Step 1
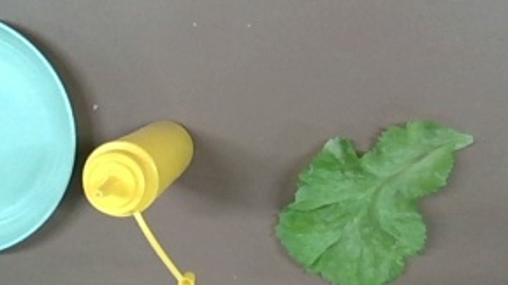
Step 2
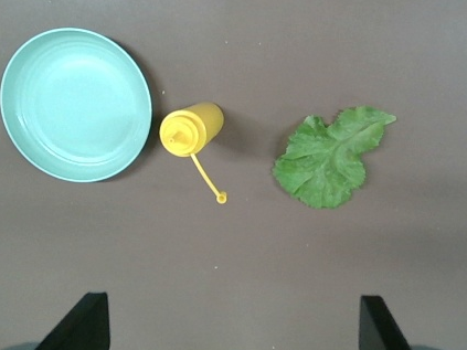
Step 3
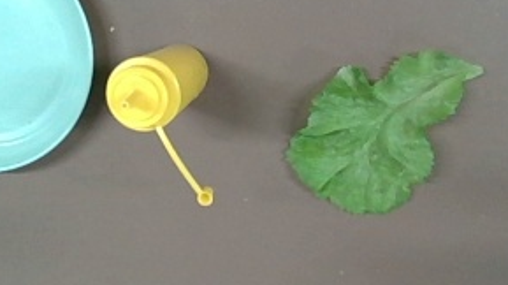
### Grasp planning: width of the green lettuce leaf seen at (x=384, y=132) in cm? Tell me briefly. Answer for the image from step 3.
I'd estimate 10.1 centimetres.

